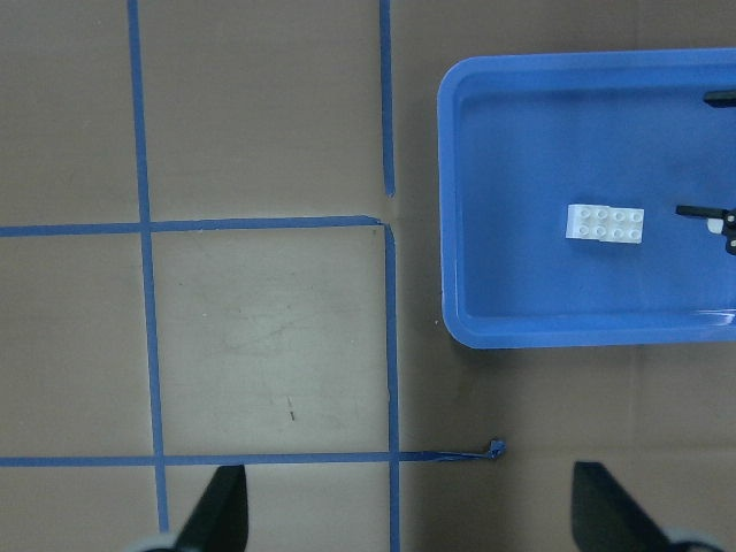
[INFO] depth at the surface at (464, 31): 50.5cm
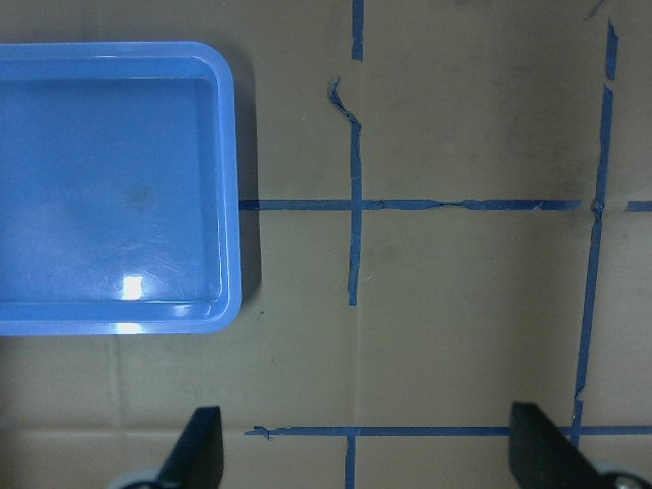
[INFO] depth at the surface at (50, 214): 46.4cm
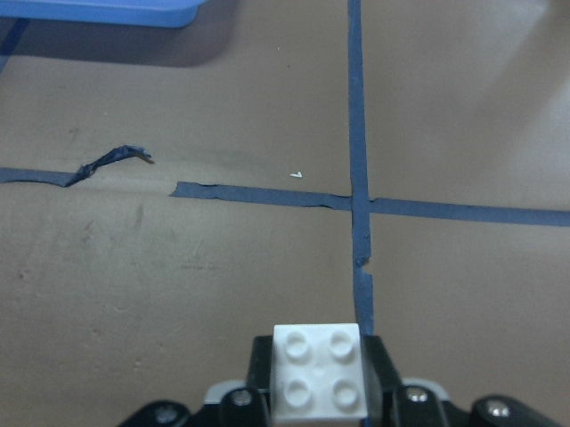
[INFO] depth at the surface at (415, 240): 22.4cm
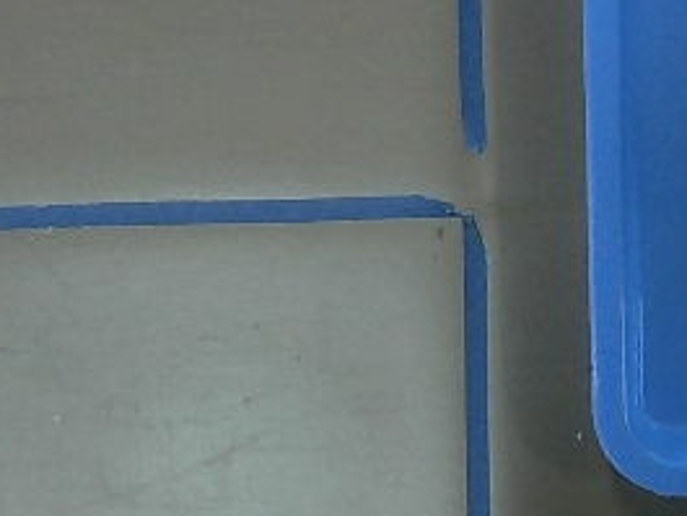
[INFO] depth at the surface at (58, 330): 54.1cm
